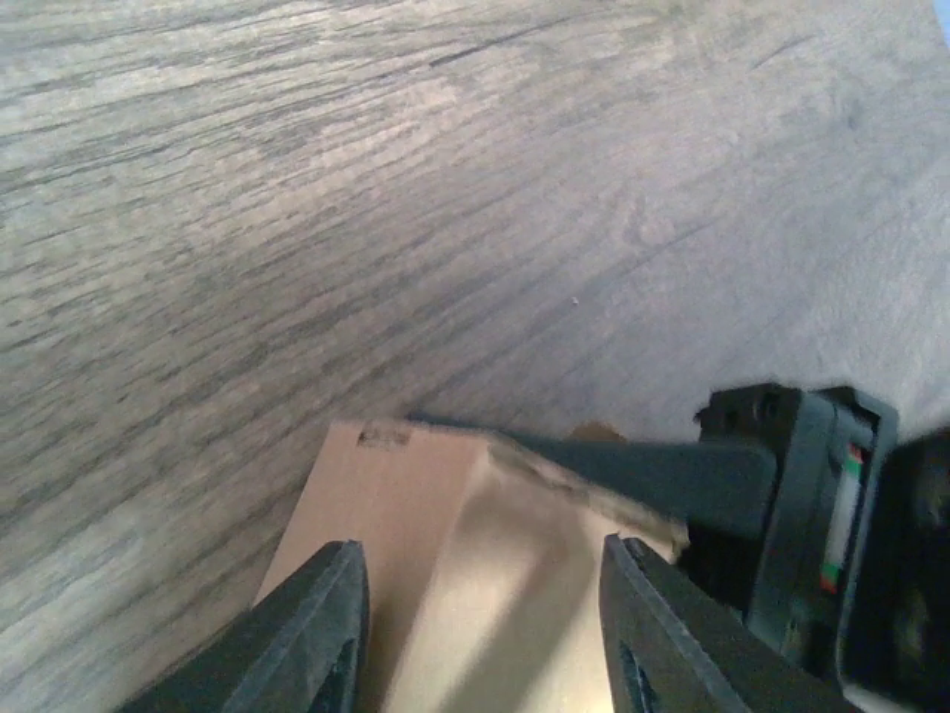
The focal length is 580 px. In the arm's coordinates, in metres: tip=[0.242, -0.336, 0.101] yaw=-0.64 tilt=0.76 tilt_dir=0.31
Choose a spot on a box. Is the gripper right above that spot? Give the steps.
Box: at (480, 535)
Going straight down, the gripper lands at: (471, 569)
Gap right in the image ≈ 0.002 m
Gap up in the image ≈ 0.005 m
Image right, in the arm's axes = (cos(yaw), sin(yaw)) = (cos(-0.64), sin(-0.64)) = (0.802, -0.597)
Image up, in the arm's axes = (-sin(yaw), cos(yaw)) = (0.597, 0.802)
Move = gap right * image right + gap up * image up = 0.002 * (0.802, -0.597) + 0.005 * (0.597, 0.802) = (0.005, 0.003) m
Goal = tip + move = (0.242, -0.336) + (0.005, 0.003) = (0.247, -0.333) m
Distance to move = sqrt(0.005^2 + 0.003^2) = 0.006 m
Lined up (within 0.02 m)? 0.006 < 0.02, so yes
